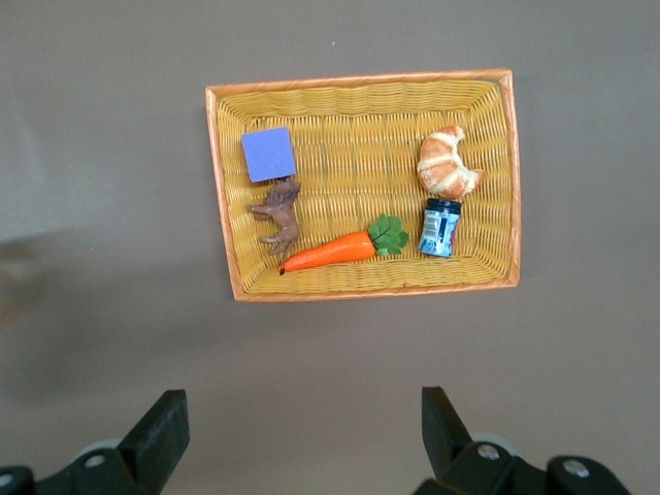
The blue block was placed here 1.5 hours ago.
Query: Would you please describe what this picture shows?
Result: A yellow wicker basket on a grey surface holds a blue block, a brown toy horse, a carrot, a croissant and a small blue container with a dark lid, with two black gripper fingers at the bottom edge.
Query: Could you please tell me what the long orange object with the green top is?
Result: It is a carrot, probably a toy one.
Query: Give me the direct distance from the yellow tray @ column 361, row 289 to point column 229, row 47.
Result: Approximately 0.381m.
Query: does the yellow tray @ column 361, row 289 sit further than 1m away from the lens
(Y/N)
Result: N.
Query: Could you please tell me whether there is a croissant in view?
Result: Yes, there is.
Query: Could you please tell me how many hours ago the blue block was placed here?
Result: The blue block was placed here 1.5 hours ago.
